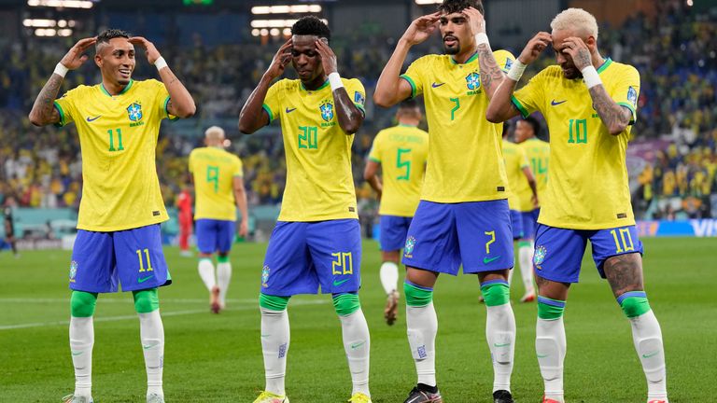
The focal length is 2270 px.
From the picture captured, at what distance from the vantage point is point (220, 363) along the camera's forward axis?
69.3ft

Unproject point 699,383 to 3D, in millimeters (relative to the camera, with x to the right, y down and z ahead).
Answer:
(2621, 1402, 17437)

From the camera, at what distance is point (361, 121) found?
1564 cm

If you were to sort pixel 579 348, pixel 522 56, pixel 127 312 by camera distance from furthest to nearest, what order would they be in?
pixel 127 312, pixel 579 348, pixel 522 56

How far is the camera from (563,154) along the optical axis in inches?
587

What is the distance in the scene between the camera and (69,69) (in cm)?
1652

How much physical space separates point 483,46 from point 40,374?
237 inches

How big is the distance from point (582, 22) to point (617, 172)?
1.02 m

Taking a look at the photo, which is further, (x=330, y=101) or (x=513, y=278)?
(x=513, y=278)

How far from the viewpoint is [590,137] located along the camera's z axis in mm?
14664

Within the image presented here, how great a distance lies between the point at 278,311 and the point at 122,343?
8546mm

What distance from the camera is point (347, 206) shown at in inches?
634

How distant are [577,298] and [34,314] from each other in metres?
7.92

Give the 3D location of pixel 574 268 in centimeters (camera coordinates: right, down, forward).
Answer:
(142, 44, 1488)

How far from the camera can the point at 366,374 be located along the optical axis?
52.0ft

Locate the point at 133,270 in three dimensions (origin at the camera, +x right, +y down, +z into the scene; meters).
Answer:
(-1.60, 0.49, 16.06)

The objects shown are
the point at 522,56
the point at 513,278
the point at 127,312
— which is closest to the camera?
the point at 522,56

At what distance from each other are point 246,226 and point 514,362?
13.3 metres

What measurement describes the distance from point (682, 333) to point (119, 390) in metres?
7.91

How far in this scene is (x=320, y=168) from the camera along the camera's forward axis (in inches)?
631

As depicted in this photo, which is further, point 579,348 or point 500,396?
point 579,348

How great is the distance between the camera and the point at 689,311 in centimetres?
2878

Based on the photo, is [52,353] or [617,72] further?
[52,353]
